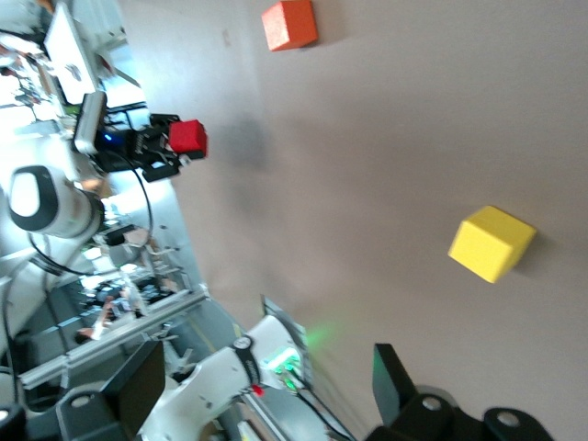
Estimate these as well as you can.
Q1. Tell me: left or right, which way does the yellow cube at 491,243 have to move in this photo to be in line with the gripper?
(a) left
(b) right
A1. a

Q2. If the yellow cube at 491,243 marks the destination, how far should the orange cube at 288,22 travel left/right, up/down and forward/back as the camera sees it?
(a) right: 0.186m, then up: 0.274m, then back: 0.131m
(b) left: 0.186m, then up: 0.274m, then back: 0.131m
(c) right: 0.186m, then down: 0.274m, then back: 0.131m
(d) left: 0.186m, then down: 0.274m, then back: 0.131m
A2. c

